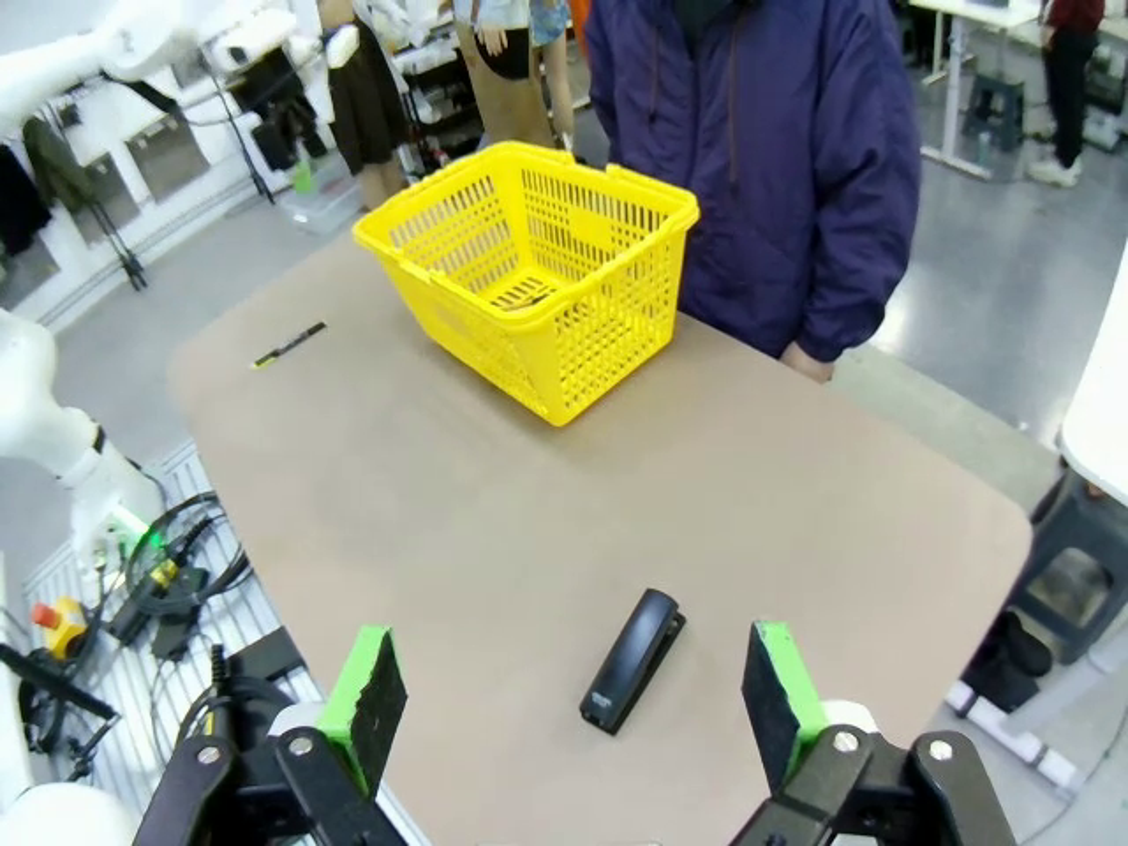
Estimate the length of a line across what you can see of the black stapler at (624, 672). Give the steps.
True size ≈ 11.8 cm
Opposite edges: (592, 725), (671, 597)
Apparent size = √((671 - 592)² + (725 - 597)²) = 150 px
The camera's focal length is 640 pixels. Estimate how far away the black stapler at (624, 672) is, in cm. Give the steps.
Distance = focal length × true size / apparent size = 640 × 11.8 / 150 = 50.3 cm
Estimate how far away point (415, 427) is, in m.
0.750
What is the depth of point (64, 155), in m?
2.826
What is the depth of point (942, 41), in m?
3.303
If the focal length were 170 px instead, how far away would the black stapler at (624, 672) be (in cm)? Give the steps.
Distance = focal length × true size / apparent size = 170 × 11.8 / 150 = 13.4 cm
